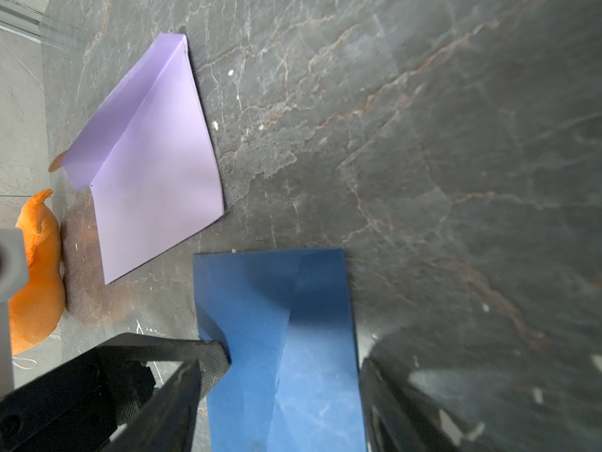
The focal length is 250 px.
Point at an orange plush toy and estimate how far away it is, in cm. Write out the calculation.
Pixel: (38, 302)
Opposite edges: (36, 194), (36, 344)
Span in the image = 344 − 194 = 150 px
Physical span ≈ 19.8 cm
Depth = focal length × physical span ÷ span in the image = 250 × 19.8 ÷ 150 = 33.0 cm
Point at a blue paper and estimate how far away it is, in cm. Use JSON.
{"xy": [271, 298], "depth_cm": 12.1}
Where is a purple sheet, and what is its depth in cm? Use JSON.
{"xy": [140, 154], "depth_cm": 20.3}
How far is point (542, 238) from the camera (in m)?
0.065
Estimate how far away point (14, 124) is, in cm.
43.5
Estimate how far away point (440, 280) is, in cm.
7.9
